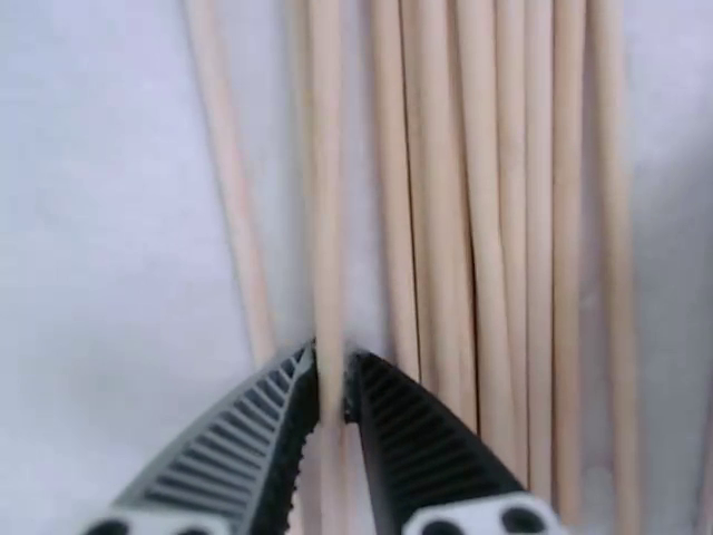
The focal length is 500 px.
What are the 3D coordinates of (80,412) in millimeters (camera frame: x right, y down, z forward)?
(-72, 38, 132)

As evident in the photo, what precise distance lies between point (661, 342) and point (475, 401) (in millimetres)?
47

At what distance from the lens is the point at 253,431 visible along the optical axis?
0.096m

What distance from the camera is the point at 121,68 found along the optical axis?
10.9cm

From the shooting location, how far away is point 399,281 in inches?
4.34

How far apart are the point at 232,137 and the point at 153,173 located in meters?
0.021

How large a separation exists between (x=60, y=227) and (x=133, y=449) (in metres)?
0.061

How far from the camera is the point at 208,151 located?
11.3cm

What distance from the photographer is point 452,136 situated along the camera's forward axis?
3.97 inches

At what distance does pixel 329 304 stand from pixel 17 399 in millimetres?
88

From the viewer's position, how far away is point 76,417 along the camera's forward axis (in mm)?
132

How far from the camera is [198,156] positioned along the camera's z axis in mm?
113

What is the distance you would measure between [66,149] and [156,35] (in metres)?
0.033

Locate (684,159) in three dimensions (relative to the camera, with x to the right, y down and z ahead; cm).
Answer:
(7.0, -2.3, 10.9)

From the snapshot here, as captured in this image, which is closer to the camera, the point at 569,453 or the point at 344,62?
the point at 344,62

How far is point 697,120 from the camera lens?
0.106 m

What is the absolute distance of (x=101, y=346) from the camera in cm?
12.6

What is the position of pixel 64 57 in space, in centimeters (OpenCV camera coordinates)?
(-6.3, -4.5, 10.8)

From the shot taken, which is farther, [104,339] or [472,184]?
[104,339]

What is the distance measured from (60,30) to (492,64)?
0.090m
